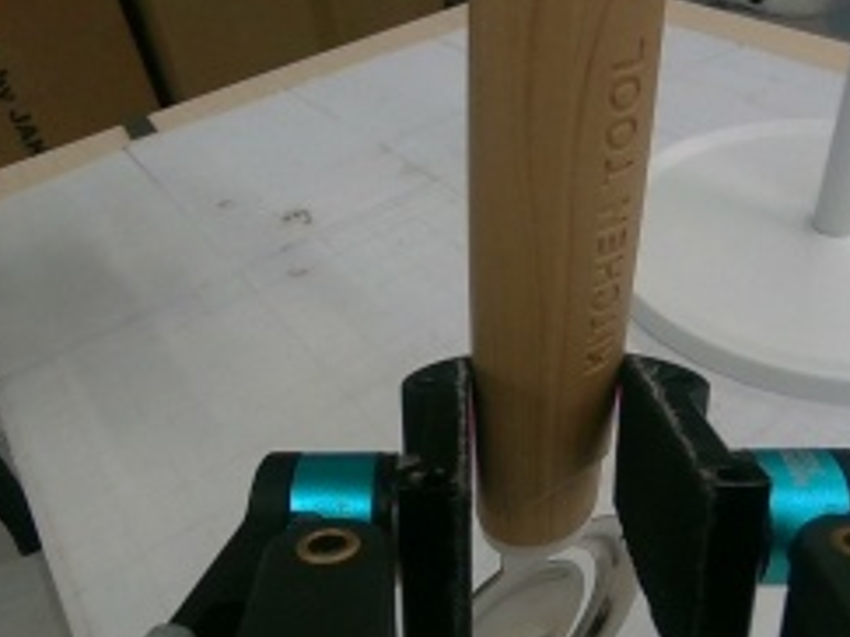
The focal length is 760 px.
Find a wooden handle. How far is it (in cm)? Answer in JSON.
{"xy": [564, 29], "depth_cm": 7.7}
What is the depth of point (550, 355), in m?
0.097
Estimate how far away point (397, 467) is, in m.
0.081
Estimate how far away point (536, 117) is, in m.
0.079
